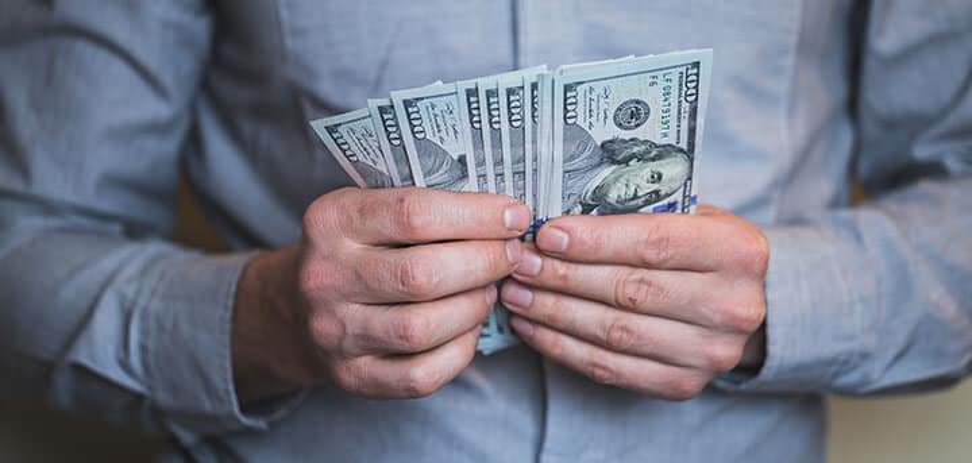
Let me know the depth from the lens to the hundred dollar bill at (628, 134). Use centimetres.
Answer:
57.3
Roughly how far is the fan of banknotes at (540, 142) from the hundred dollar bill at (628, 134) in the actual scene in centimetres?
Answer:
3.9
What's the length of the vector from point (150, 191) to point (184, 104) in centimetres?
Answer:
5.8
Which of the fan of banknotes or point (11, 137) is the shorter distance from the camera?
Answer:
fan of banknotes
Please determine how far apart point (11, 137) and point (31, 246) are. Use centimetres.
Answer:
6.1
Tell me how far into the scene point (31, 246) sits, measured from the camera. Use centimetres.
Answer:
71.7
